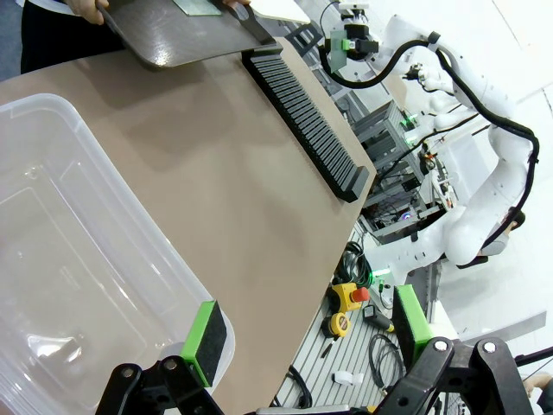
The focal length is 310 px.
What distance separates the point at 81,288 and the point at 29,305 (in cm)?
6.7

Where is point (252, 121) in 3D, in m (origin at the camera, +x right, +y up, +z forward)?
(-0.052, 0.200, 0.672)

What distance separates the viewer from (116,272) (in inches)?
13.26

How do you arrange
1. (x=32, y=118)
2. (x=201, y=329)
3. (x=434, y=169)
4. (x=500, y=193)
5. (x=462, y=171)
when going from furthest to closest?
(x=462, y=171)
(x=434, y=169)
(x=500, y=193)
(x=32, y=118)
(x=201, y=329)

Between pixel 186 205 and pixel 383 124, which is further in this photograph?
pixel 383 124

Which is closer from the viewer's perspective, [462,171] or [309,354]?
[309,354]

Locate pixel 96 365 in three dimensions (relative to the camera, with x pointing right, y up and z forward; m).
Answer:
(-0.196, -0.166, 0.273)

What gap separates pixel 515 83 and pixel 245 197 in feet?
10.75

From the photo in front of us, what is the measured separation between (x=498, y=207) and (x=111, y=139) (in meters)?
0.85

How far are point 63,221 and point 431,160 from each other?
2.56 m

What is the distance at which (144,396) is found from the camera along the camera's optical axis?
8.7 centimetres

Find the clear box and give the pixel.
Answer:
(77, 259)

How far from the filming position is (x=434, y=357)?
8.0 cm

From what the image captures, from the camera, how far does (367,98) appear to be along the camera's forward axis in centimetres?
263.6

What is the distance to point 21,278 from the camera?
0.809ft

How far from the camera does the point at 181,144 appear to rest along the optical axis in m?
0.49

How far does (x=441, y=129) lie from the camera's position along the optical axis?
2.35 meters

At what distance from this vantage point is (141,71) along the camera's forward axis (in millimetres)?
488
